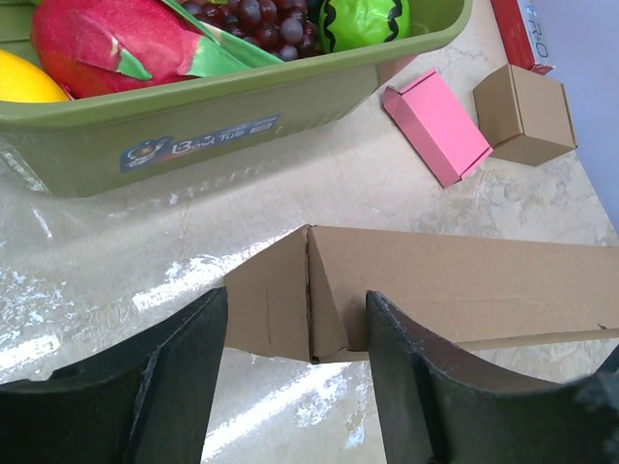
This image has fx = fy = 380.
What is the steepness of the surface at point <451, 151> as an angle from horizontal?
About 1°
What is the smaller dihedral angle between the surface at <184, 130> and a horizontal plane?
About 86°
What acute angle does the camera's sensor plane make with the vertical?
About 62°
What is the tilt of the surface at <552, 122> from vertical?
About 89°
